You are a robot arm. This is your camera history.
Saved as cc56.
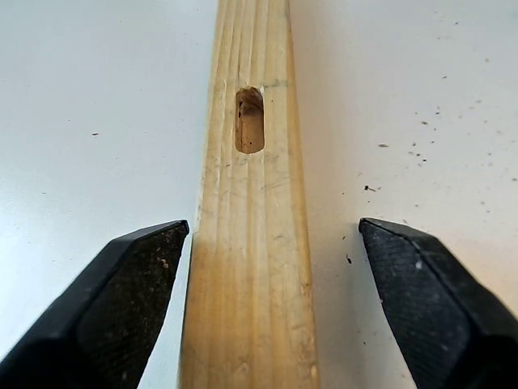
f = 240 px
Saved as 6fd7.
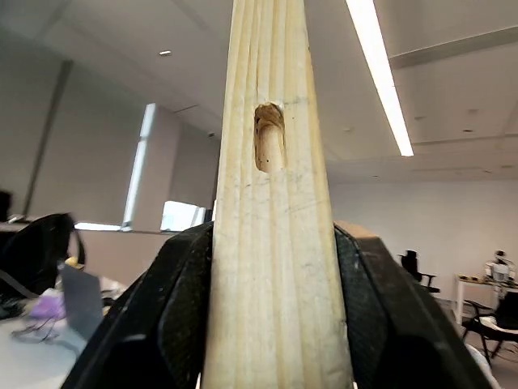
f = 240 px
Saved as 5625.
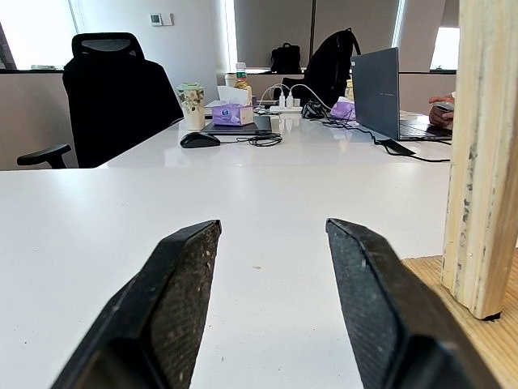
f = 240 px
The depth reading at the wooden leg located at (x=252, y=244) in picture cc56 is 0.083 metres.
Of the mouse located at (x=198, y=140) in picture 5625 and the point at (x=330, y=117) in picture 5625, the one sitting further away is the point at (x=330, y=117) in picture 5625.
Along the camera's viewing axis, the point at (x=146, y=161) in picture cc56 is 0.125 metres out.
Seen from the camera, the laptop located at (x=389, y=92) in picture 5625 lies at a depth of 0.695 metres.
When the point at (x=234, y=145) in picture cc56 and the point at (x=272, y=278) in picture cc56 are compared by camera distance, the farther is the point at (x=234, y=145) in picture cc56.
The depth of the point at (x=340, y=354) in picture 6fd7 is 0.064 metres.
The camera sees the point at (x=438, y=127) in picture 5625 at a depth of 0.865 metres.
